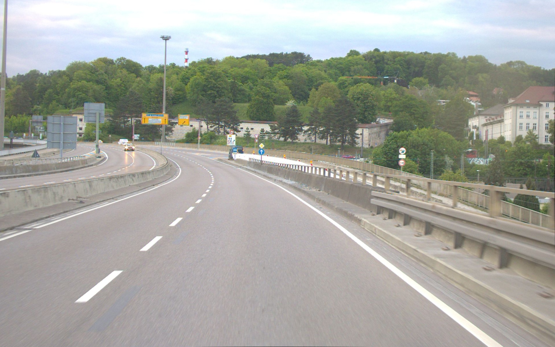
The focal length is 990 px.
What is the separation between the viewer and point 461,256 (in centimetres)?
1405

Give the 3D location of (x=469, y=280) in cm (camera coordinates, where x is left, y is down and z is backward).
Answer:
(-226, 129, -1160)

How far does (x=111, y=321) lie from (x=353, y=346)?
2.49 metres

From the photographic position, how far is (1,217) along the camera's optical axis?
2217 centimetres

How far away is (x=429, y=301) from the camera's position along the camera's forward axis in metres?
10.7

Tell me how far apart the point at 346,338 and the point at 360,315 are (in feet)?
4.24

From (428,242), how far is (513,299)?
6609 millimetres

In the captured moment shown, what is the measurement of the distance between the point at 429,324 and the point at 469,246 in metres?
5.66

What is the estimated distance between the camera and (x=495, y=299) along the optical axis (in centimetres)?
1027

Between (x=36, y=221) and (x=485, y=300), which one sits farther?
(x=36, y=221)

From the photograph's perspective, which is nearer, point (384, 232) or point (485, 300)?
point (485, 300)

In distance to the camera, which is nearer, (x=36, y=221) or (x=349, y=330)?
(x=349, y=330)

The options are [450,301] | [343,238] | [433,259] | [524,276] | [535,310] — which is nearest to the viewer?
[535,310]

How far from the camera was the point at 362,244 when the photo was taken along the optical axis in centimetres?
1787

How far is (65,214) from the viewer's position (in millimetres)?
26016

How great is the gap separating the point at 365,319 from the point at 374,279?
3.23 metres

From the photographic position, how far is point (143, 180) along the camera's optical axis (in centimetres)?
5228

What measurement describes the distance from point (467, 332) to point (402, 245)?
8.24 metres

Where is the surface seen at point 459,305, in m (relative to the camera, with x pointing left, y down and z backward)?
(-1.93, 1.42, -10.42)

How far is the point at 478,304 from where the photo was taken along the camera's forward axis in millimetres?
10648

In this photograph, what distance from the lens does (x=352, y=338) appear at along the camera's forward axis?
27.8ft

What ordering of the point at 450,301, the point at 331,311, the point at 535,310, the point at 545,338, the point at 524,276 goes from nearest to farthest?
the point at 545,338 → the point at 535,310 → the point at 331,311 → the point at 450,301 → the point at 524,276

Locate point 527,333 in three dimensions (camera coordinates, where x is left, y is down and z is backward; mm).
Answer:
(-2227, 1440, -8771)
